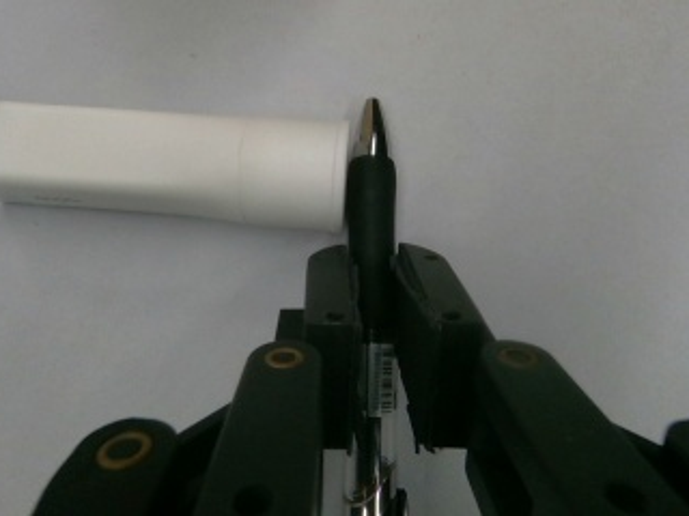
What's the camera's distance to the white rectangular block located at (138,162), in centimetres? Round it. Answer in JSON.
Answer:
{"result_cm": 10}
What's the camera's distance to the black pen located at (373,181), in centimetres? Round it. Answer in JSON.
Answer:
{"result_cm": 9}
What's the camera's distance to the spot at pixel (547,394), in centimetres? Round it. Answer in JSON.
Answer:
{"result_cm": 6}
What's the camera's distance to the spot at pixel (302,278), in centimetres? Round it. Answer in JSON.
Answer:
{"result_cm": 11}
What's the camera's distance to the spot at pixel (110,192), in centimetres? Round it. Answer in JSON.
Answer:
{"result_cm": 10}
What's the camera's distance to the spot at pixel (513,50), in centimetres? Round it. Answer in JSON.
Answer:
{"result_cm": 13}
